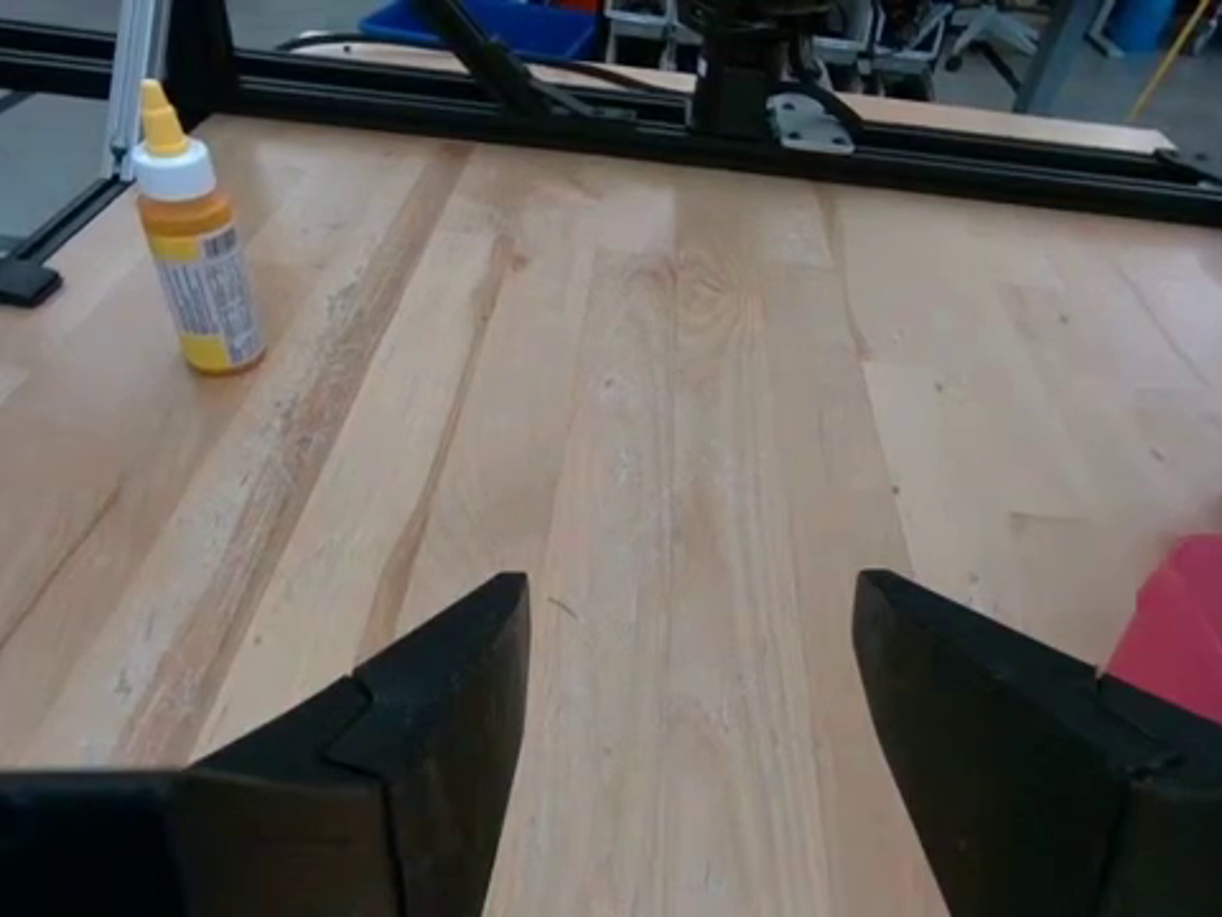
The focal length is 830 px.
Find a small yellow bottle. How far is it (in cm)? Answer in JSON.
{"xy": [184, 207], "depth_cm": 31.4}
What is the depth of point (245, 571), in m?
0.289
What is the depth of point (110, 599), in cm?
27.5
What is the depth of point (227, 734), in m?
0.245
